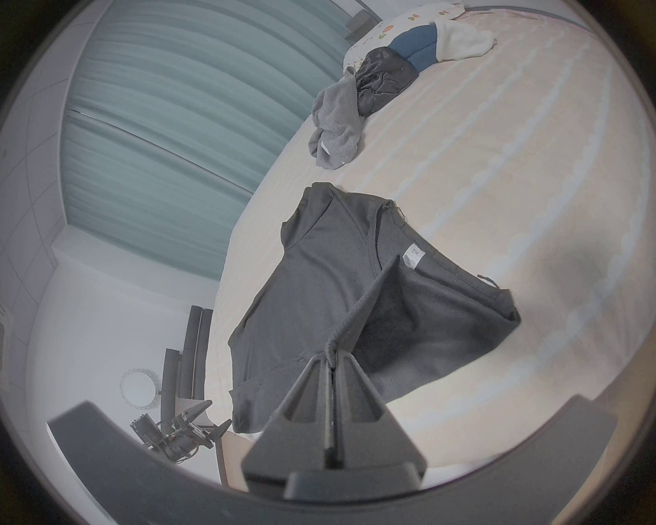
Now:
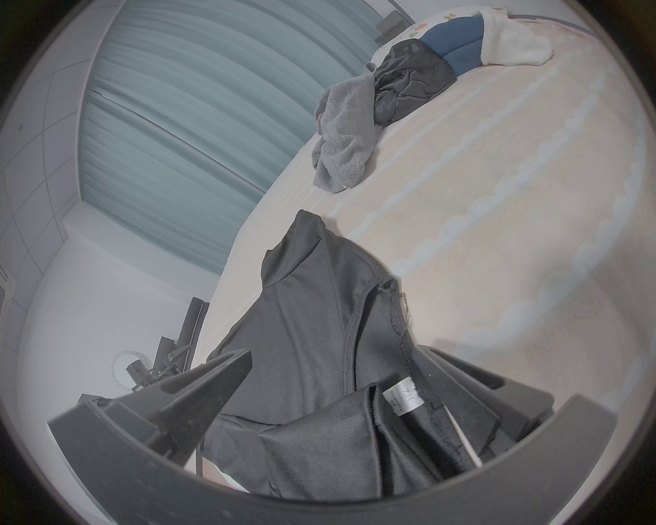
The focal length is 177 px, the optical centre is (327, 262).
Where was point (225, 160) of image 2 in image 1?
[212, 164]
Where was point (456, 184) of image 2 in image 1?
[419, 146]
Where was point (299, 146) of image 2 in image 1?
[283, 142]
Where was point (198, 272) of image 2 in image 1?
[194, 279]
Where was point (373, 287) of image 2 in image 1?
[379, 207]
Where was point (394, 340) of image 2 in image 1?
[399, 231]
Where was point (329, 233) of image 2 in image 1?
[340, 191]
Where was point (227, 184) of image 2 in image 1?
[215, 187]
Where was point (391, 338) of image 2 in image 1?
[397, 231]
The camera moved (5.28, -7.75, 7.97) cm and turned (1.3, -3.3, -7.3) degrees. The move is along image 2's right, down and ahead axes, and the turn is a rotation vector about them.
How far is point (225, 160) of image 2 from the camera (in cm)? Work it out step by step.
Same point in image 1: (212, 164)
Lens distortion: too large to triangulate
Estimated depth ≈ 129.6 cm
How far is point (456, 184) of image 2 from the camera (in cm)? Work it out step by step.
Same point in image 1: (419, 146)
Lens distortion: too large to triangulate
Estimated depth ≈ 12.8 cm
